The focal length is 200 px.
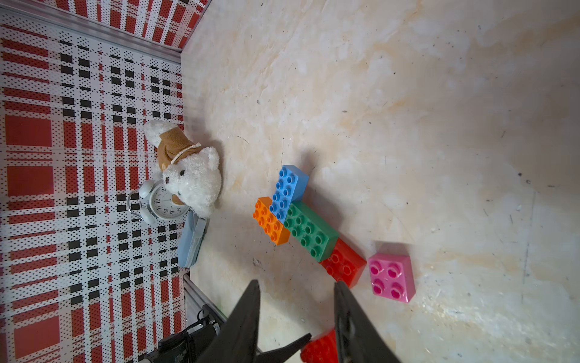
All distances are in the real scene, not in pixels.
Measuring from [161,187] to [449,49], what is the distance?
2.067 ft

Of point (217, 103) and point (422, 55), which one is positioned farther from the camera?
point (217, 103)

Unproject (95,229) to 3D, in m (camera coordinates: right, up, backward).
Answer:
(-0.574, -0.139, -0.592)

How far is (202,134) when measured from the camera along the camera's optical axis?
1.847 ft

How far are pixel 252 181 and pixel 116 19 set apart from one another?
2.100 feet

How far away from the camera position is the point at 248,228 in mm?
397

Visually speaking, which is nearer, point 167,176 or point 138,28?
point 167,176

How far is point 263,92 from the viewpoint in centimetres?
34.5

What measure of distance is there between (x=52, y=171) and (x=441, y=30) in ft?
2.788

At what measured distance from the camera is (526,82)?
13.3 centimetres

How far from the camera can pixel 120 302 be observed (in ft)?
2.056

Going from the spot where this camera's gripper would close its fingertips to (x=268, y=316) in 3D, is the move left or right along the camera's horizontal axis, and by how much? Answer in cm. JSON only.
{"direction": "left", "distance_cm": 4.1}

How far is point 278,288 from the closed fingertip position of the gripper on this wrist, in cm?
26.3

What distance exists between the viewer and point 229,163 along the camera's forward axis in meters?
0.448

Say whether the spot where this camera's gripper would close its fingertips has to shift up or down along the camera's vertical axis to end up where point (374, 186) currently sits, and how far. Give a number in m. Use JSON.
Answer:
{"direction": "up", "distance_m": 0.043}

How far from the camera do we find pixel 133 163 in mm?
656

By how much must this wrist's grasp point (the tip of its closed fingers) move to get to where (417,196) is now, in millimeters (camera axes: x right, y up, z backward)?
(112, 36, -86)

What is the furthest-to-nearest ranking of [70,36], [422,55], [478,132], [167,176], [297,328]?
[70,36], [167,176], [297,328], [422,55], [478,132]

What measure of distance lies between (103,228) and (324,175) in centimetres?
71.0

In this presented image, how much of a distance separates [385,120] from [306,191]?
0.128 m

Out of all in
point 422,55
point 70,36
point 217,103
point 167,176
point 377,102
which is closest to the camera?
point 422,55

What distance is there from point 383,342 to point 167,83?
89.0cm

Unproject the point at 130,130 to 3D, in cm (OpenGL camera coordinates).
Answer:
(-52.0, 14.4, -65.2)

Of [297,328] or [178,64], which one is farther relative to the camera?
[178,64]

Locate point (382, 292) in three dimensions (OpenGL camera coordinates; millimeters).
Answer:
(83, -97, -185)

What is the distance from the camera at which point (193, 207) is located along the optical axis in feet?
1.471

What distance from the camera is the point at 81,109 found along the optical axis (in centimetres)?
57.7
